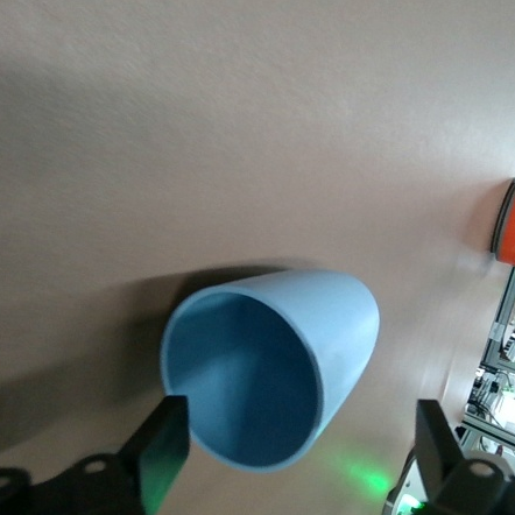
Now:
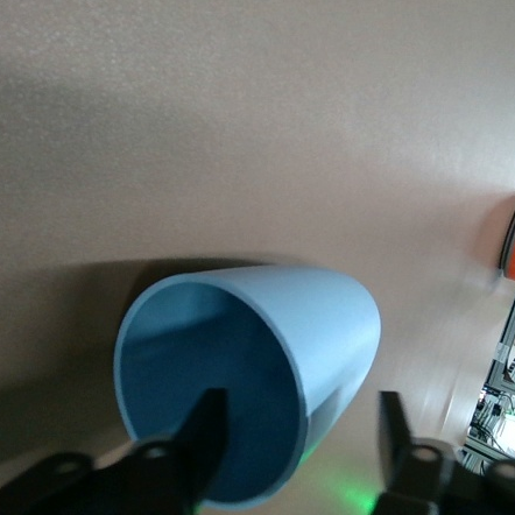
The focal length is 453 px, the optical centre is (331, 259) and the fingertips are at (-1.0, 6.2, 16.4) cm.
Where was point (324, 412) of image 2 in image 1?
[335, 394]
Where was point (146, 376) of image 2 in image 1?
[185, 370]
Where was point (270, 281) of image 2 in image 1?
[288, 287]
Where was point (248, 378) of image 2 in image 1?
[268, 367]
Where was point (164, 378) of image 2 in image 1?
[200, 370]
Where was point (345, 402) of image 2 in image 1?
[351, 386]
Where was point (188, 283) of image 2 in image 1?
[220, 293]
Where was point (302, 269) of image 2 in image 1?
[312, 273]
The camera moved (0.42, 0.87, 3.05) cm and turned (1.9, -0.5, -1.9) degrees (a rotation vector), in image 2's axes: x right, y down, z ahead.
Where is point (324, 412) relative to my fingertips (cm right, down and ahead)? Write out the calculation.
Same point in image 1: (335, 394)
Lens distortion: small, but the shift is too small to rely on once the turn is undone
Estimated depth ≈ 15.0 cm
Right of the camera = (x − centre x) × depth / focal length = (324 − 331) × 15.0 / 453 = -0.2 cm
Down from the camera = (y − centre y) × depth / focal length = (412 − 259) × 15.0 / 453 = 5.1 cm
From the fingertips = (right, down, depth) − fingertips = (-0.2, 5.1, 15.0) − (-1.0, 6.2, 16.4) = (0.8, -1.1, -1.4) cm
Between the fingers? maybe
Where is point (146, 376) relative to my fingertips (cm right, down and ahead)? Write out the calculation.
Same point in image 1: (185, 370)
Lens distortion: small
Corrected for the turn = (185, 370) rotated by (-1.9, 0.5, 1.9) degrees = (184, 381)
Parallax in x = 184 − 146 = 38 px
Pixels from centre = 184 − 331 = -147 px
Depth = (focal length × move right − pixels from centre × move ahead) / parallax = (453 × 0.42 − (-147) × 3.05) / 38 = (190.26 − (-448.35)) / 38 = 638.61 / 38 = 16.8 cm
Right of the camera = (x − centre x) × depth / focal length = (146 − 331) × 16.8 / 453 = -6.9 cm
Down from the camera = (y − centre y) × depth / focal length = (376 − 259) × 16.8 / 453 = 4.3 cm
From the fingertips = (right, down, depth) − fingertips = (-6.9, 4.3, 16.8) − (-1.0, 6.2, 16.4) = (-5.9, -1.9, 0.4) cm
Between the fingers? no
